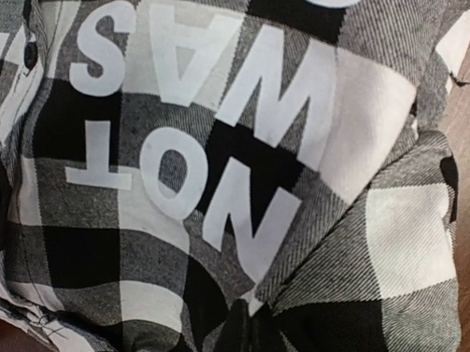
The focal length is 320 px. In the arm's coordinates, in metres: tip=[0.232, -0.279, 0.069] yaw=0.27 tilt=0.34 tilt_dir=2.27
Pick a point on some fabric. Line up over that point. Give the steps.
Fabric: at (206, 169)
Going straight down, the gripper lands at: (268, 241)
Gap right in the image: about -0.019 m
Gap up in the image: about 0.043 m
Image right, in the arm's axes = (cos(yaw), sin(yaw)) = (cos(0.27), sin(0.27)) = (0.964, 0.267)
Image up, in the arm's axes = (-sin(yaw), cos(yaw)) = (-0.267, 0.964)
Move = gap right * image right + gap up * image up = -0.019 * (0.964, 0.267) + 0.043 * (-0.267, 0.964) = (-0.030, 0.036) m
Goal = tip + move = (0.232, -0.279) + (-0.030, 0.036) = (0.202, -0.243) m
Length of the move = sqrt((-0.030)^2 + 0.036^2) = 0.047 m
Lined up before moving (within 0.02 m)? 0.047 >= 0.02, so no
